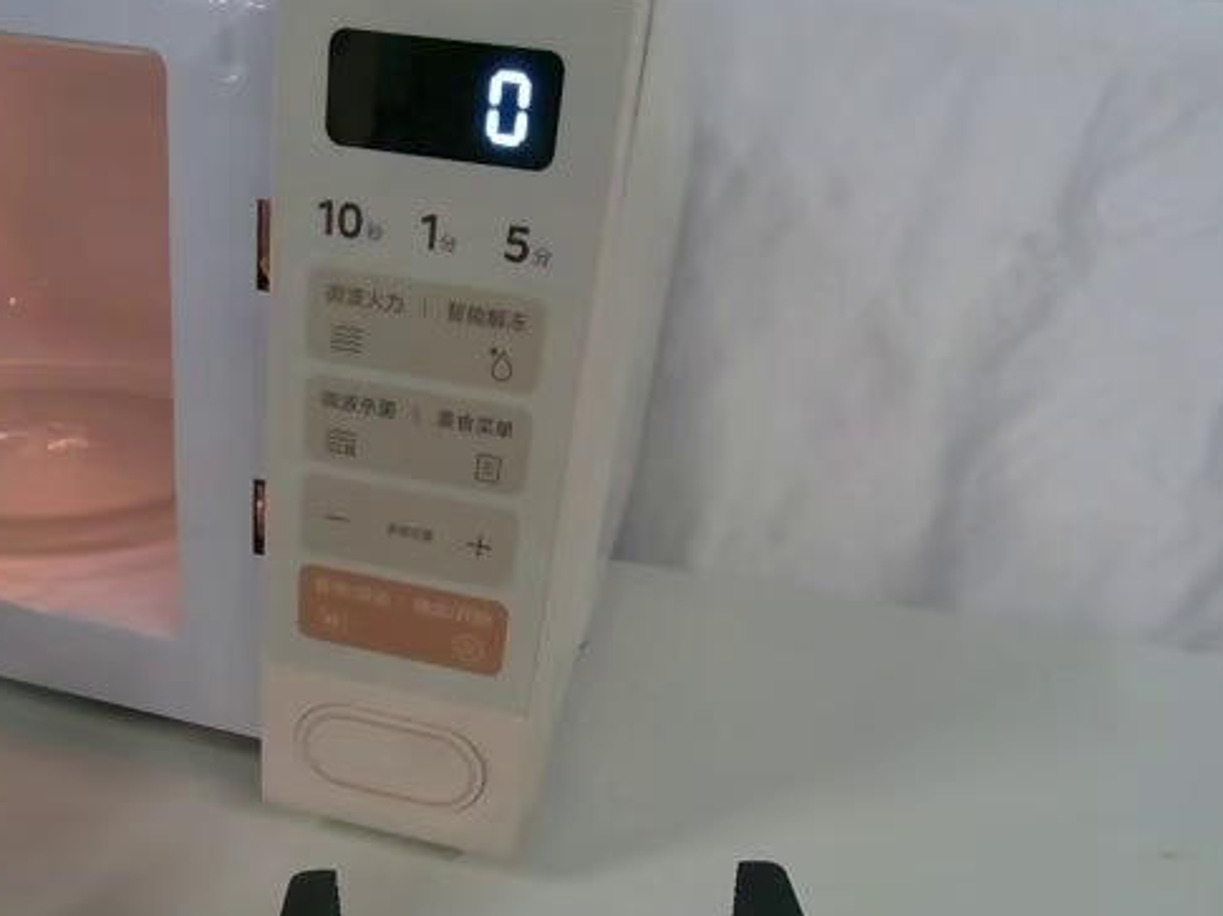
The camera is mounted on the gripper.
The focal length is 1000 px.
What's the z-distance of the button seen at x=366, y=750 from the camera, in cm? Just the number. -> 29.3
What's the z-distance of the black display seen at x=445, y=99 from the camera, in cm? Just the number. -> 21.7
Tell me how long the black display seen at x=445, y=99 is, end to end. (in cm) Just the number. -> 5.2
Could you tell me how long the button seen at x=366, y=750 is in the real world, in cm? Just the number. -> 5.6
